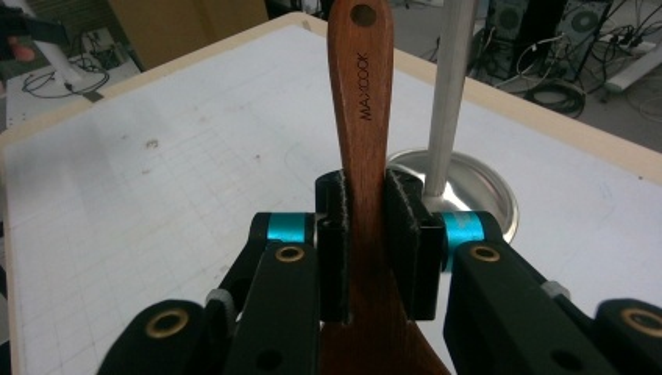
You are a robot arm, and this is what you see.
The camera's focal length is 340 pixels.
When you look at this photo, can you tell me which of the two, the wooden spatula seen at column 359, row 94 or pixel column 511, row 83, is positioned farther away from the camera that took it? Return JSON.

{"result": "pixel column 511, row 83"}

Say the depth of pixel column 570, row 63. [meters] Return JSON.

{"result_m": 1.448}

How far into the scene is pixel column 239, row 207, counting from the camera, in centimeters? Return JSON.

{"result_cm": 34.7}

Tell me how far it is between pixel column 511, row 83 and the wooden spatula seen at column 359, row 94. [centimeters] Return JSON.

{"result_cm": 172.0}

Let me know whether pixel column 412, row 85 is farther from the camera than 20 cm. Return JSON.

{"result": true}

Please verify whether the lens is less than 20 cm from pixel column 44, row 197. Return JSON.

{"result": false}

